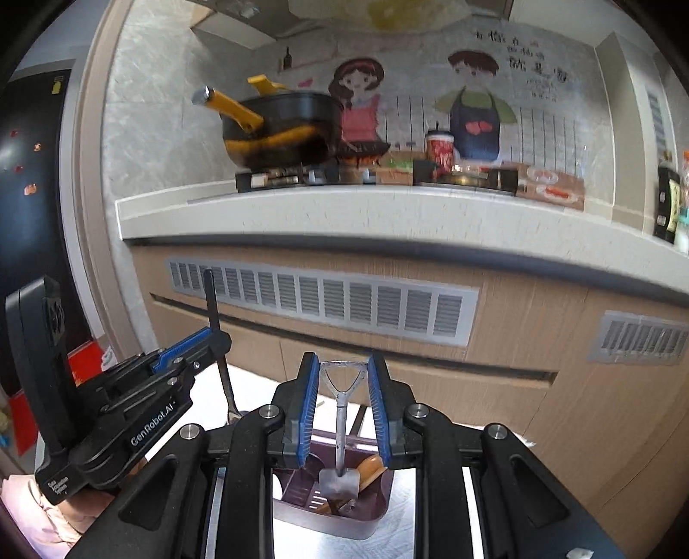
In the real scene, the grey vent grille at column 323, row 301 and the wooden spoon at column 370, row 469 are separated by 22.6 cm, point to point.
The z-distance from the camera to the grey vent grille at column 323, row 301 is 36.6 cm.
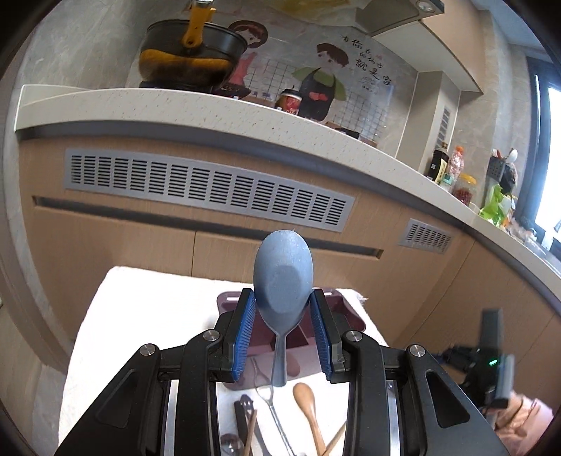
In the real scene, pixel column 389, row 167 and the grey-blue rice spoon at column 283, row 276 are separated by 37.1 cm, point to point.
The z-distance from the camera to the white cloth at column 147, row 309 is 29.2 cm.
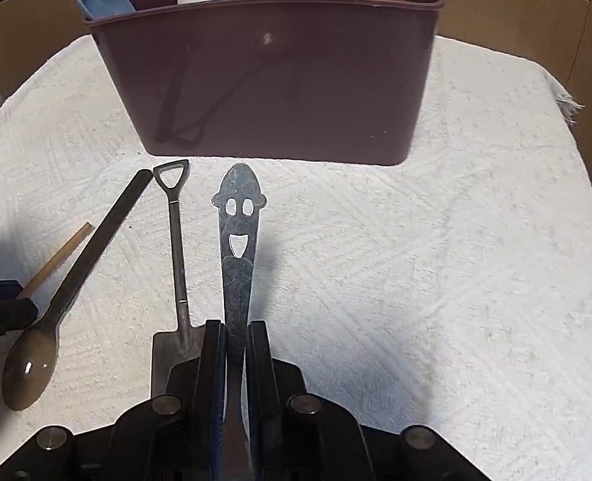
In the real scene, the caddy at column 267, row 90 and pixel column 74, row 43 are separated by 36.9 cm, point to point.
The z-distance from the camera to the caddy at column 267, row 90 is 18.4 cm.
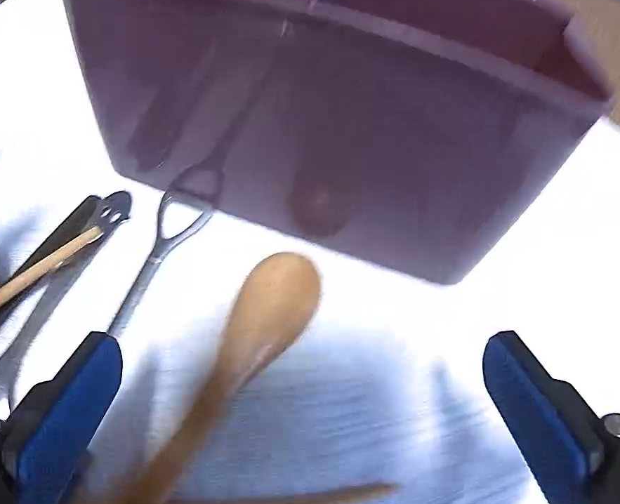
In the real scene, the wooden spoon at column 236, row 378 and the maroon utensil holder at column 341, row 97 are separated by 9.9 cm, point to point.
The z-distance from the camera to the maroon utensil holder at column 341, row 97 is 11.5 cm.
